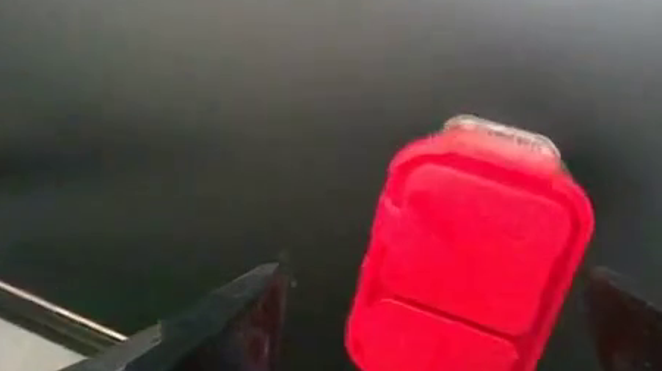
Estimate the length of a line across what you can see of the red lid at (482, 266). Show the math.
True span ≈ 4.9 cm
Edges: (374, 224), (564, 298)
Apparent span = √((564 - 374)² + (298 - 224)²) = 204 px
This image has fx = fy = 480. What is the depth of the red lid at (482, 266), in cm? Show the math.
Distance from the camera = focal length × true span / apparent span = 480 × 4.9 / 204 = 11.5 cm
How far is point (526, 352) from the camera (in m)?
0.118
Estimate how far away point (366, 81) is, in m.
0.196
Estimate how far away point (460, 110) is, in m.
0.190
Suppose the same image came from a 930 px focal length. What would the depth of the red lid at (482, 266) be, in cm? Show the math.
Distance from the camera = focal length × true span / apparent span = 930 × 4.9 / 204 = 22.3 cm
